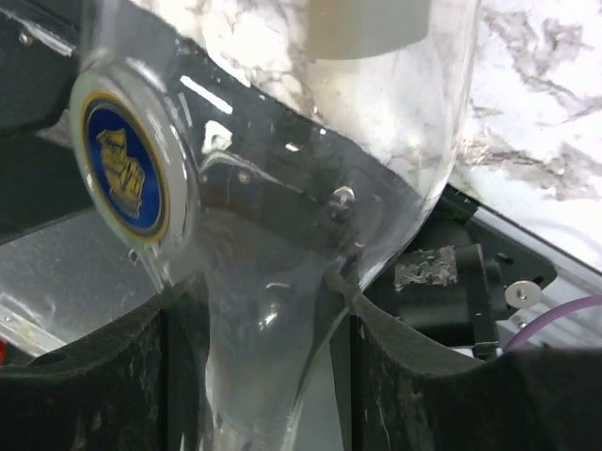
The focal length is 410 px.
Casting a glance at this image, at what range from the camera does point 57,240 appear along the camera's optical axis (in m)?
0.50

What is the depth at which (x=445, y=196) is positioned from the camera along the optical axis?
352mm

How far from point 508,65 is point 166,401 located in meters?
0.31

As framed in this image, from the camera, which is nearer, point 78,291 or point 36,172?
point 36,172

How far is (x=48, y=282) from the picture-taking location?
1.795 feet

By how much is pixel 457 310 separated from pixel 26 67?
228 millimetres

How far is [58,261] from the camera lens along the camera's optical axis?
52.0 cm

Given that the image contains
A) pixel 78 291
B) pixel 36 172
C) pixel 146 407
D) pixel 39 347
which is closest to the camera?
pixel 146 407

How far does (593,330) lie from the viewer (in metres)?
0.38

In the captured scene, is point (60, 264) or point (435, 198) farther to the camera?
point (60, 264)

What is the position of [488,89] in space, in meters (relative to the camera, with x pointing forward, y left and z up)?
(0.305, -0.137, 0.099)

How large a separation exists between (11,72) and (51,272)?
0.55 meters

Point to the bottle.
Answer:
[283,160]

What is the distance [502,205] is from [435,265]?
0.422ft

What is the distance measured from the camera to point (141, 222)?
0.09 meters

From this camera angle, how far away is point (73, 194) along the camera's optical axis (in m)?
0.15

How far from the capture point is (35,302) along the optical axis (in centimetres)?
57.8

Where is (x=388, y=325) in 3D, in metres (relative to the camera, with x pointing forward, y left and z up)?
(0.095, -0.020, -0.023)
